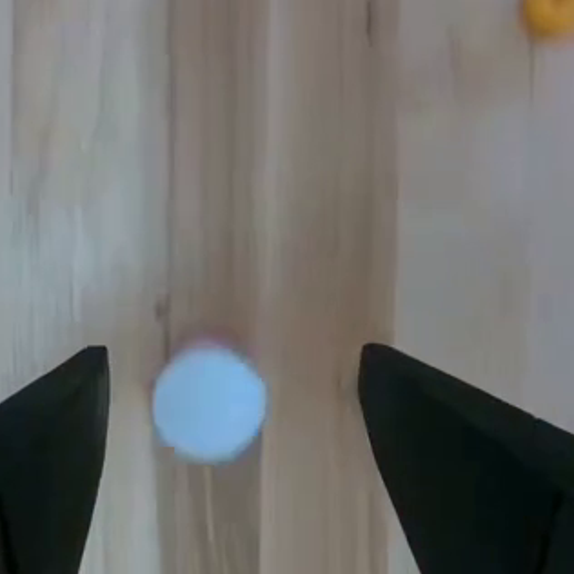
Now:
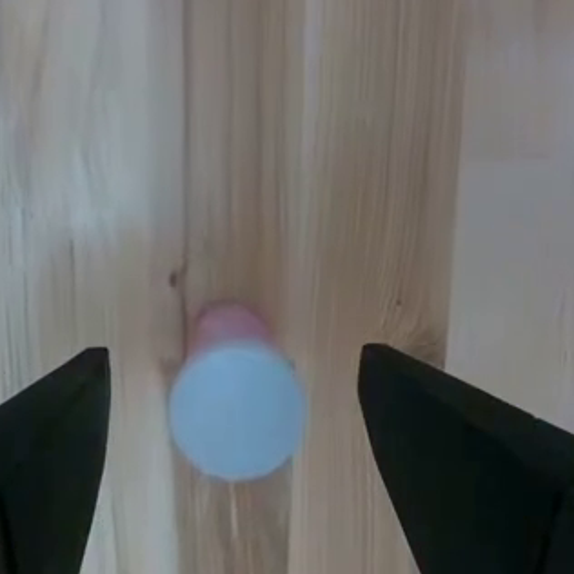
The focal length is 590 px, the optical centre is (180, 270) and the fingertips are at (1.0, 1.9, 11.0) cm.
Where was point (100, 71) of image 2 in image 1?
[99, 136]
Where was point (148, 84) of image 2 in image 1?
[139, 147]
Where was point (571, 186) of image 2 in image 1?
[489, 234]
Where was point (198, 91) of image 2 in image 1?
[181, 154]
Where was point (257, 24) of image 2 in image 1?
[229, 99]
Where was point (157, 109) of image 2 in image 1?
[146, 168]
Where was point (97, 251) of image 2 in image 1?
[92, 286]
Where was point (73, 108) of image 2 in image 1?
[76, 165]
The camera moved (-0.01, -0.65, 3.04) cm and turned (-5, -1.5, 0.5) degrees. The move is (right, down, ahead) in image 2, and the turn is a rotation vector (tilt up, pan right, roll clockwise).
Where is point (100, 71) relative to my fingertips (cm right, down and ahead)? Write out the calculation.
Same point in image 1: (99, 136)
Lens distortion: small, but the shift is too small to rely on once the turn is undone
Estimated depth ≈ 16.5 cm
Right of the camera = (x - centre x) * depth / focal length = (100 - 180) * 16.5 / 590 = -2.2 cm
Down from the camera = (y - centre y) * depth / focal length = (71 - 270) * 16.5 / 590 = -5.6 cm
Offset = (right, down, depth) - fingertips = (-2.2, -5.6, 16.5) - (1.0, 1.9, 11.0) = (-3.2, -7.5, 5.5) cm
Between the fingers? no
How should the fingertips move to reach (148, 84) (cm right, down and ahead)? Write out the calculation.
Same point in image 1: (139, 147)
Lens distortion: small
Corrected for the turn = (139, 147) rotated by (5, 1.5, -0.5) degrees = (152, 93)
Shift in y = 93 - 84 = 9 px, too small to triangulate
Estimated depth ≈ 16.5 cm
Right of the camera = (x - centre x) * depth / focal length = (148 - 180) * 16.5 / 590 = -0.9 cm
Down from the camera = (y - centre y) * depth / focal length = (84 - 270) * 16.5 / 590 = -5.2 cm
Offset = (right, down, depth) - fingertips = (-0.9, -5.2, 16.5) - (1.0, 1.9, 11.0) = (-1.9, -7.1, 5.5) cm
Between the fingers? no
